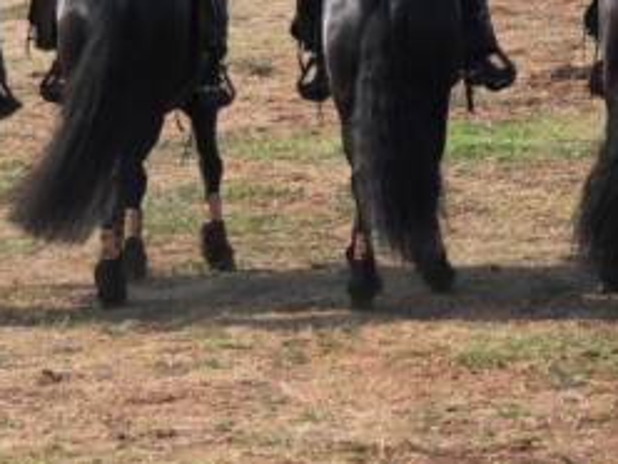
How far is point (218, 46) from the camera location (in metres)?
15.6

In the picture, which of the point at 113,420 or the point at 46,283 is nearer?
the point at 113,420

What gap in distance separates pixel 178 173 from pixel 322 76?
4.18m

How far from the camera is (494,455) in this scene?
12163mm

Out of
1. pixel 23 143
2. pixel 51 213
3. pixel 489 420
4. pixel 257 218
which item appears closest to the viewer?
pixel 489 420

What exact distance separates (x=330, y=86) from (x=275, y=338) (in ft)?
4.95

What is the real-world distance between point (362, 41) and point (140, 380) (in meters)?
2.11

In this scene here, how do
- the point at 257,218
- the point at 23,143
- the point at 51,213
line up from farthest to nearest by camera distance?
the point at 23,143 → the point at 257,218 → the point at 51,213

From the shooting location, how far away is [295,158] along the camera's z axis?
1997 centimetres

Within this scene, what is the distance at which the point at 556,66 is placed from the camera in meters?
23.3

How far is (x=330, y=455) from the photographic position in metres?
12.3

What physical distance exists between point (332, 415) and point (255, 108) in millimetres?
9444

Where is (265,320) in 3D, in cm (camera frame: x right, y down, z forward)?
(-21, 43, 1497)

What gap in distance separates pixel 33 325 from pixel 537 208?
3872mm

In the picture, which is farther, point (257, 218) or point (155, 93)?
point (257, 218)

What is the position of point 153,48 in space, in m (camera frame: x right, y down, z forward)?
(-0.77, -0.90, 15.03)

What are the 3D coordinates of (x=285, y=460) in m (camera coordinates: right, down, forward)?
(-0.09, 0.91, 12.21)

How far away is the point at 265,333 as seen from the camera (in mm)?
14631

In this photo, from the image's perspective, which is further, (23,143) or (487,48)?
(23,143)

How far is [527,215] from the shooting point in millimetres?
17628

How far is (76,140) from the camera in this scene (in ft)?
49.0

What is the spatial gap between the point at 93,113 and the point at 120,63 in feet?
0.92

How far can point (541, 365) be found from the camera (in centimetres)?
1356
